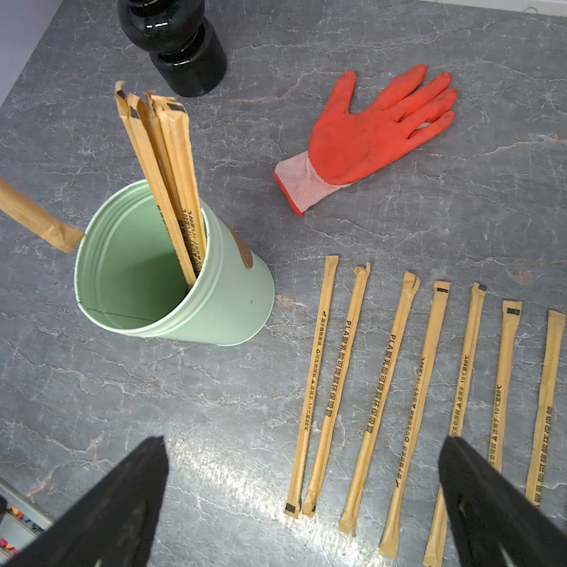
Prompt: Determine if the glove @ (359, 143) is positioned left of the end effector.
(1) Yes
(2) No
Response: (2)

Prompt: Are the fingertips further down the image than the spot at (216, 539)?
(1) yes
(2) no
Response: (2)

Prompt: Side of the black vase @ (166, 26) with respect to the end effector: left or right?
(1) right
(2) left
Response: (2)

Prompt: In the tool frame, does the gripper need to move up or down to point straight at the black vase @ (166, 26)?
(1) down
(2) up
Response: (2)

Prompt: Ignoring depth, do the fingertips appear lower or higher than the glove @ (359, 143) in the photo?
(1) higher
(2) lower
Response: (2)

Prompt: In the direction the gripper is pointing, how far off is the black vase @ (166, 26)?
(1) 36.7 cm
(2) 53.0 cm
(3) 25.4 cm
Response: (1)

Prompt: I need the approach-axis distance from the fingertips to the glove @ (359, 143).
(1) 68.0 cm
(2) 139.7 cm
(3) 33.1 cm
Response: (3)

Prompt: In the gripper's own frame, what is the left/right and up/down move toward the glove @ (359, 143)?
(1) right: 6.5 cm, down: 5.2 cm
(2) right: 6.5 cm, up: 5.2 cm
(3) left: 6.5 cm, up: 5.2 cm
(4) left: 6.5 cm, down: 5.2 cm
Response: (2)

